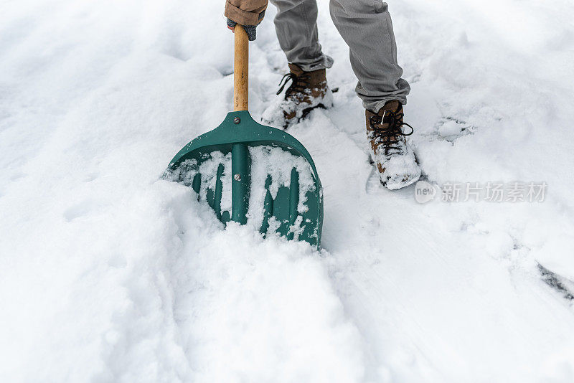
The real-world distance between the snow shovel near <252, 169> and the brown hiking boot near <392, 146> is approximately 0.4 meters.
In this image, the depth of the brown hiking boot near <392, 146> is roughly 1.2 meters.
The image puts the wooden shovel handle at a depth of 1.2 meters.
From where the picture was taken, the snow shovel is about 1.1 meters away.
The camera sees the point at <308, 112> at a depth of 1.5 meters.
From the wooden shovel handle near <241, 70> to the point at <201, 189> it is 0.3 meters.
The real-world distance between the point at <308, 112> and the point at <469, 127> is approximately 0.5 meters.
